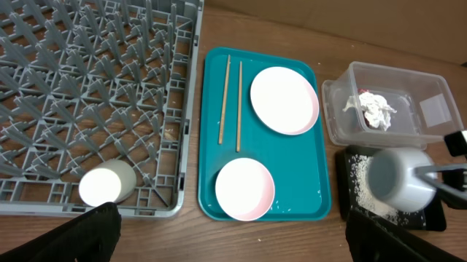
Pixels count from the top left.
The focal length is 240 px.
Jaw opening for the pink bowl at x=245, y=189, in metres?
I'd say 0.118 metres.
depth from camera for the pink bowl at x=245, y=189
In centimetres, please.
The pink bowl at x=245, y=189 sits about 48.0 centimetres away.
